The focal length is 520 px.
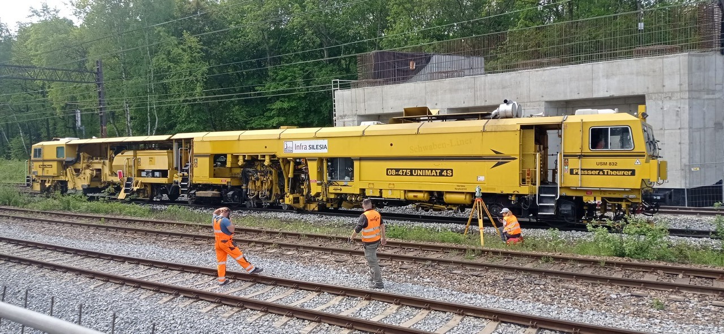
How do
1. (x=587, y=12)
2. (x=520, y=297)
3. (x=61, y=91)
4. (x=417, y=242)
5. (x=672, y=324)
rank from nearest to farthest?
(x=672, y=324)
(x=520, y=297)
(x=417, y=242)
(x=587, y=12)
(x=61, y=91)

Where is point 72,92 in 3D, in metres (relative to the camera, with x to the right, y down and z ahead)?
(-23.52, -6.01, 42.59)

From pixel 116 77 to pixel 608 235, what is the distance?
40.8 m

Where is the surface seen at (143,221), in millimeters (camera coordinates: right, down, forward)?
(-7067, 1774, 16969)

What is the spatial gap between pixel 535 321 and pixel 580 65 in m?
16.6

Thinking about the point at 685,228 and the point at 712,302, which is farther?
the point at 685,228

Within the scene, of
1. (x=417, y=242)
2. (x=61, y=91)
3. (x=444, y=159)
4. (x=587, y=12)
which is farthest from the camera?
(x=61, y=91)

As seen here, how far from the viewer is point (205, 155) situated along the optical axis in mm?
19516

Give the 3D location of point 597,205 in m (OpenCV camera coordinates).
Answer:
(5.79, 0.95, 12.92)

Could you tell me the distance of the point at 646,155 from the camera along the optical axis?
1184cm

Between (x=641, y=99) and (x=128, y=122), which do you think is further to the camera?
(x=128, y=122)

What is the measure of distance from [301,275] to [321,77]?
1163 inches

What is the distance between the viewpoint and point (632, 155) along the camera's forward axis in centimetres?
1188

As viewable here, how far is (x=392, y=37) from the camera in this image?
3947cm

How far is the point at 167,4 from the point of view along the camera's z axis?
41.4 meters

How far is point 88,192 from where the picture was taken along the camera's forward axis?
1008 inches

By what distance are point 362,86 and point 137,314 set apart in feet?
72.9

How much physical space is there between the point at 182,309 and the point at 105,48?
37877 millimetres

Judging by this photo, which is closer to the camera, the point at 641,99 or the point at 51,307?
the point at 51,307

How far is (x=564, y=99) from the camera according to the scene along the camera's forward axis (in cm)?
2131

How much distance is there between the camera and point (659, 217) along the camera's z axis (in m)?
15.6

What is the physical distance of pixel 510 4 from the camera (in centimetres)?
3891

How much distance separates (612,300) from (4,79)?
60677 millimetres
